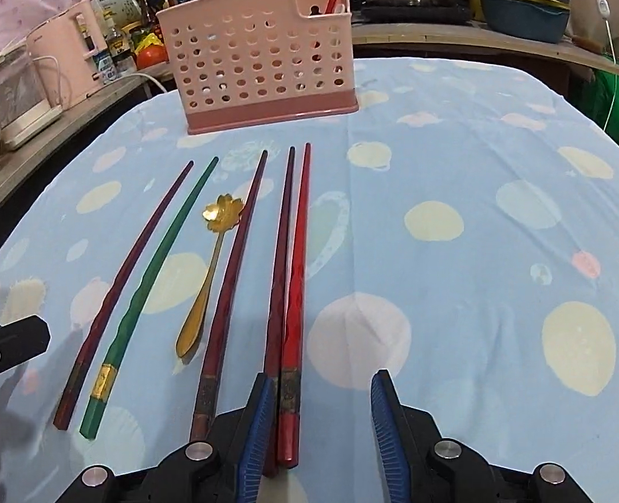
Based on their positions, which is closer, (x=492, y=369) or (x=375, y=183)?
(x=492, y=369)

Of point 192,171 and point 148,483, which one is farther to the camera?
point 192,171

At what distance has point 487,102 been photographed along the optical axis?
1.100 feet

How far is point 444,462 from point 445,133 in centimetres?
27.3

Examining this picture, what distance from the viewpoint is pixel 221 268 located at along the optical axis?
19.7 centimetres

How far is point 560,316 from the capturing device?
13.7 centimetres

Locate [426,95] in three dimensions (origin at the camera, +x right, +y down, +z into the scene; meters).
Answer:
(0.127, -0.178, 0.356)

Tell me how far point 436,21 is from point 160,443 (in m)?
0.961

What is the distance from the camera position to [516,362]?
12.6cm

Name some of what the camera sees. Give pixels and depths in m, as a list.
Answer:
- red stick (296, 301): 0.168 m
- pink basket (264, 74): 0.317 m
- gold spoon (210, 278): 0.193 m
- worktop (522, 266): 0.162 m

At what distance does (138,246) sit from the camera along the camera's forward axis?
22.7 centimetres

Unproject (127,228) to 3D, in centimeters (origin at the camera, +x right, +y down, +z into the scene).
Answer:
(-14.0, -2.1, 24.9)

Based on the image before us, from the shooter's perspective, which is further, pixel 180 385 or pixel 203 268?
pixel 203 268

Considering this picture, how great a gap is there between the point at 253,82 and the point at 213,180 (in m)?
0.125

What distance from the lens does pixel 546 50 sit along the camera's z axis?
51.6 centimetres

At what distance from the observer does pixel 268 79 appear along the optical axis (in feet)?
1.052

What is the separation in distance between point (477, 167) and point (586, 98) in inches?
31.46

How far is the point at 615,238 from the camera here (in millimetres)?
166
